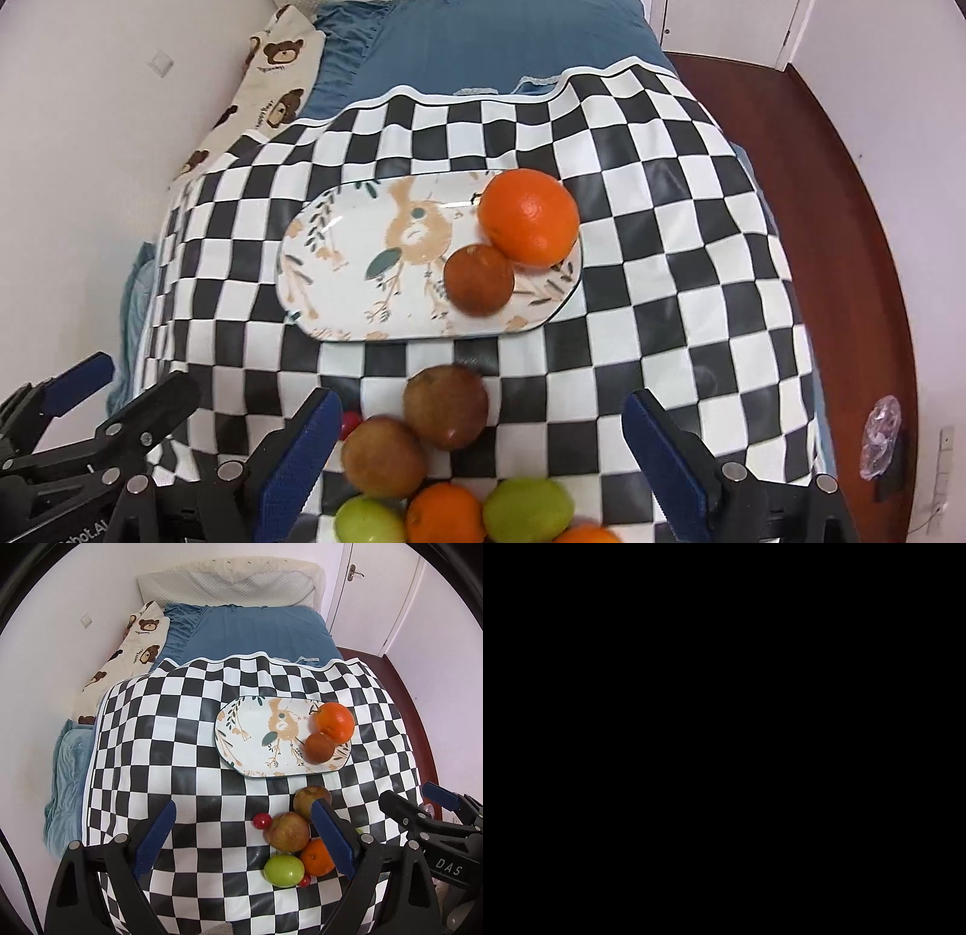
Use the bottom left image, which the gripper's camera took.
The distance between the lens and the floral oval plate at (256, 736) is 33.9 cm.
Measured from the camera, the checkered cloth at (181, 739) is 29.8 cm away.
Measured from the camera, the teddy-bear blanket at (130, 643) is 91.5 cm away.
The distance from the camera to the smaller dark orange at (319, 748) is 29.9 cm.
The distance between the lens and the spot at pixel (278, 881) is 21.0 cm.
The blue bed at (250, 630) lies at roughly 102.9 cm from the camera.
